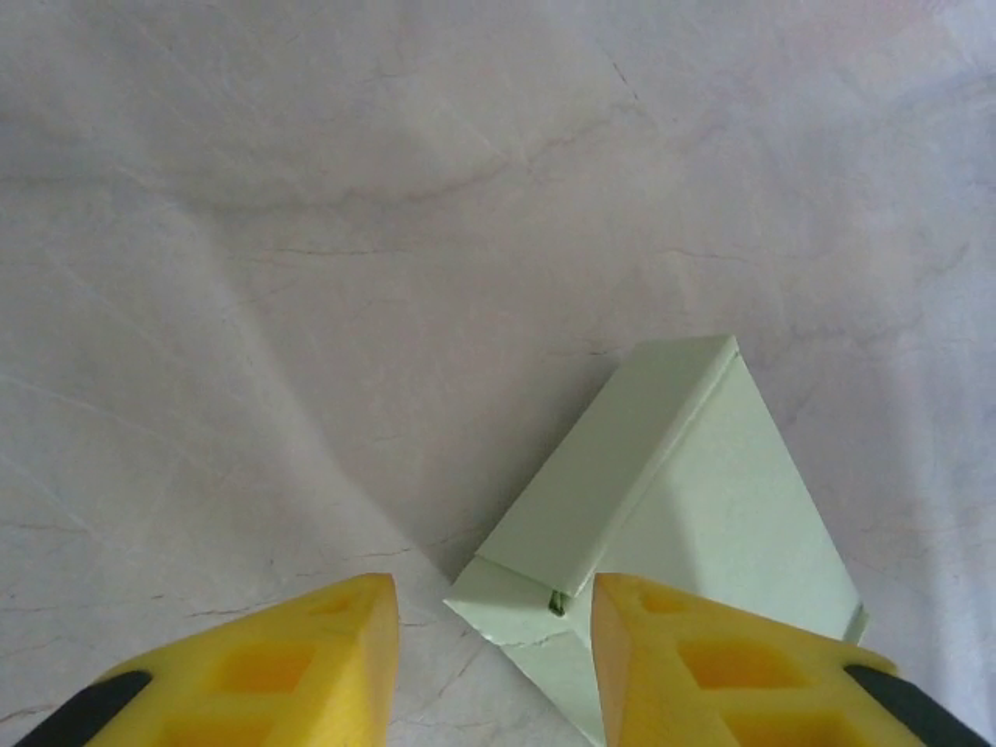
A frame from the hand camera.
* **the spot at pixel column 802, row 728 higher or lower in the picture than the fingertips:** Lower.
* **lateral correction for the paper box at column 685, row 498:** Right.
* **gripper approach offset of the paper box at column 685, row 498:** 0.08 meters.
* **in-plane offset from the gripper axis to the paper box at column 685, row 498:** 0.06 meters to the right and 0.04 meters down.
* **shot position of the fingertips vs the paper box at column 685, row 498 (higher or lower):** Lower.
